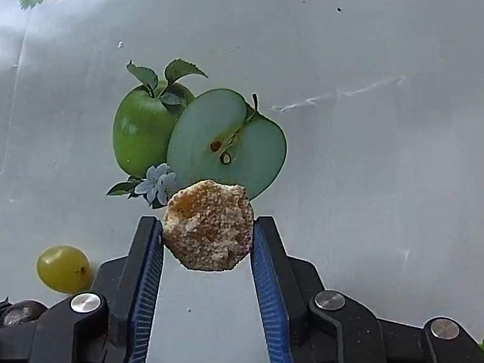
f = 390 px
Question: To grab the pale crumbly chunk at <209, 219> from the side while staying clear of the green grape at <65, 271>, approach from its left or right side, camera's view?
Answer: Right.

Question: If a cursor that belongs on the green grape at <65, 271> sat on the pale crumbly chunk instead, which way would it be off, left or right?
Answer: Right.

